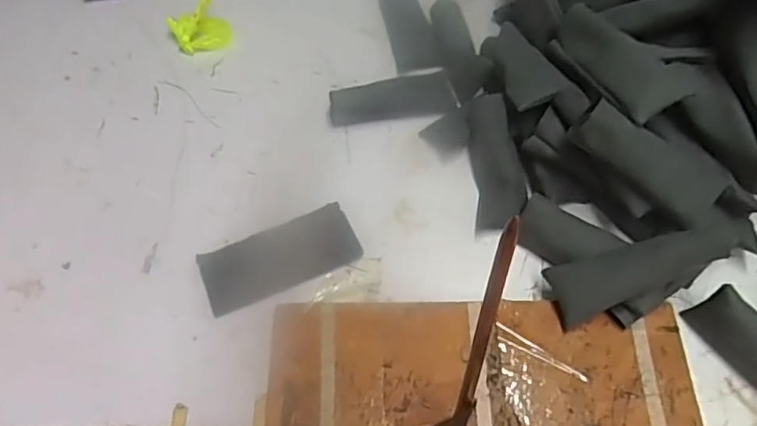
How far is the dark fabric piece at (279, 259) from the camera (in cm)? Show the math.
Endpoints: (204, 287), (352, 230)
Physical span: about 11.7 cm
Span in pixels = sqrt((352 - 204)^2 + (287 - 230)^2) = 159 px
Focal length: about 580 px
Depth = focal length * physical span / span in pixels = 580 * 11.7 / 159 = 42.7 cm
